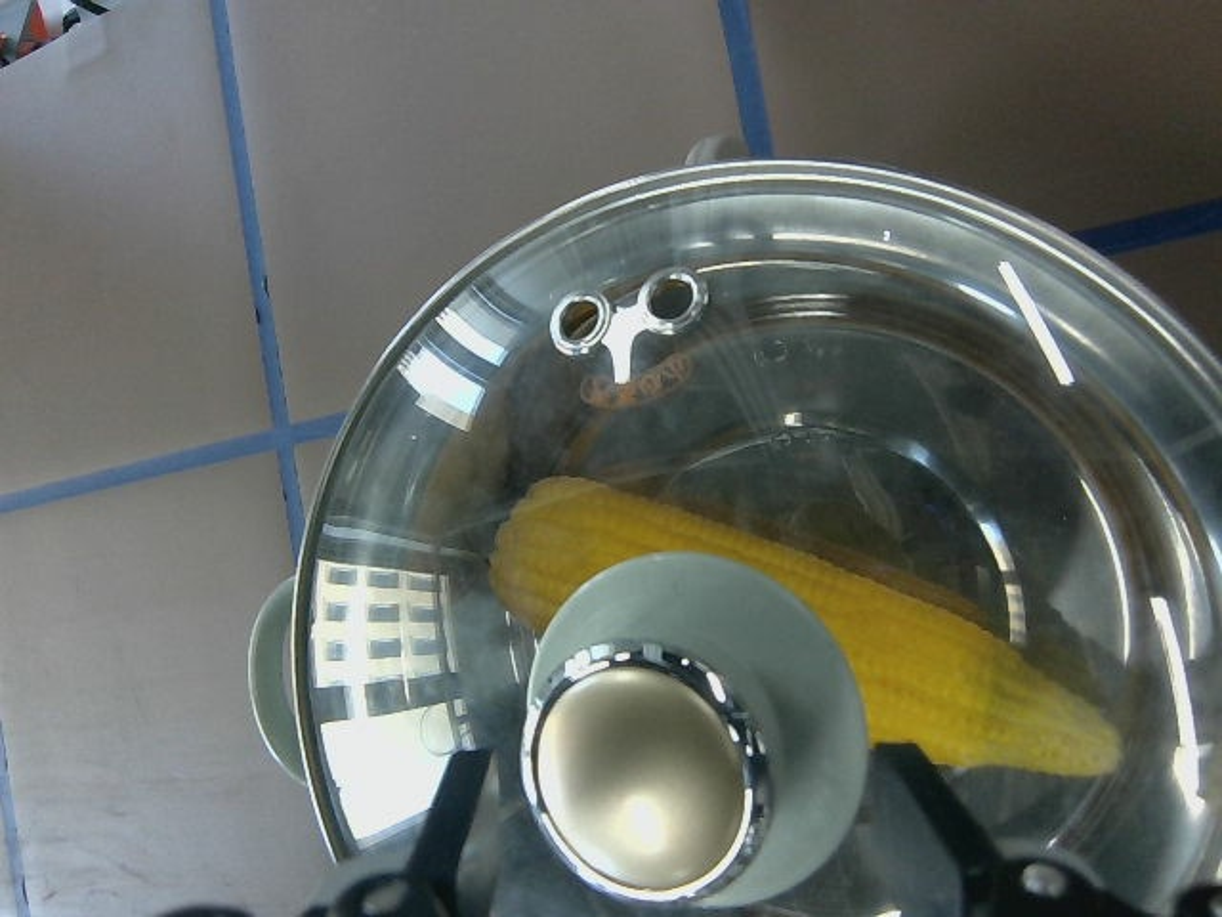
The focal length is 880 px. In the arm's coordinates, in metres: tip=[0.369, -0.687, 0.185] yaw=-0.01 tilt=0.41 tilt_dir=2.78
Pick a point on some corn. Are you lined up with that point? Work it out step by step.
Corn: at (948, 688)
Where the gripper would land: (682, 784)
Offset right in the picture ≈ 0.043 m
Offset up in the picture ≈ 0.007 m
Picture right, in the arm's axes = (cos(yaw), sin(yaw)) = (cos(-0.01), sin(-0.01)) = (1.000, -0.010)
Picture up, in the arm's axes = (-sin(yaw), cos(yaw)) = (0.010, 1.000)
Move = offset right × picture right + offset up × picture up = 0.043 × (1.000, -0.010) + 0.007 × (0.010, 1.000) = (0.043, 0.007) m
Target = tip + move = (0.369, -0.687) + (0.043, 0.007) = (0.412, -0.680) m
Distance to move = √(0.043² + 0.007²) = 0.044 m
Lined up (within 0.02 m)? 0.044 ≥ 0.02, so no
